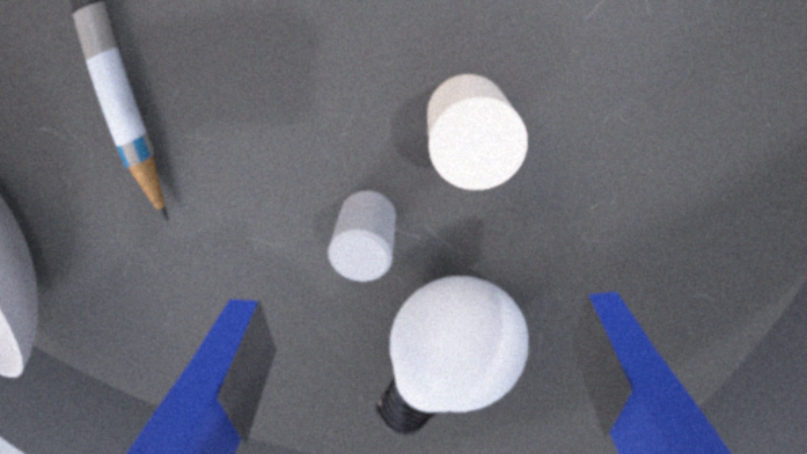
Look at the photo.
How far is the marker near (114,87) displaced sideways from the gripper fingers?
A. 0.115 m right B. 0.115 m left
B.
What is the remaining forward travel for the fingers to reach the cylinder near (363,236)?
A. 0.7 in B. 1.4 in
B.
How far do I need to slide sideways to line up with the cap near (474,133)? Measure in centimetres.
1.4 cm right
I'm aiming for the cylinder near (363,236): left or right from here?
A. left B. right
A.
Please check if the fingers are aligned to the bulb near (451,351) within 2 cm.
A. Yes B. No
B.
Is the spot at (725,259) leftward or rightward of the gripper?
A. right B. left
A.
